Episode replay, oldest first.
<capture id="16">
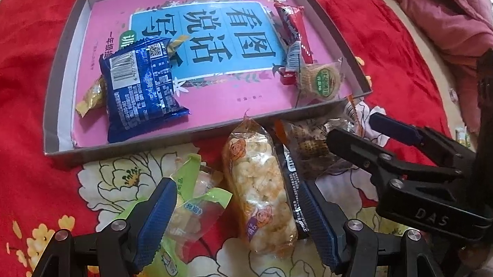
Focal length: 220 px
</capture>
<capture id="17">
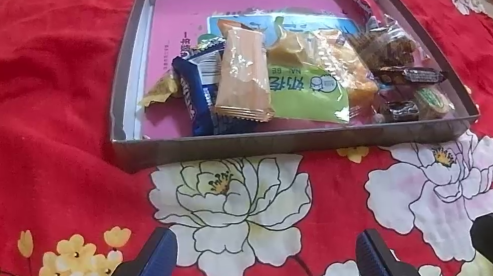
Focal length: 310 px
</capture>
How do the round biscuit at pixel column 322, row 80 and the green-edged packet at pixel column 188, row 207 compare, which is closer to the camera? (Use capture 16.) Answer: the green-edged packet
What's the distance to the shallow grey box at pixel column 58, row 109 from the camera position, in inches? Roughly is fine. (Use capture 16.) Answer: 6 inches
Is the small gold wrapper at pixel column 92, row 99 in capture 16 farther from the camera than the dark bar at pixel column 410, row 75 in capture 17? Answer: no
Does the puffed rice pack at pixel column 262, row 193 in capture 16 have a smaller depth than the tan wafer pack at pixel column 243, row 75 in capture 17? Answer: yes
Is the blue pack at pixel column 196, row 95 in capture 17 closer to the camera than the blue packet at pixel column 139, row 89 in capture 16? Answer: no
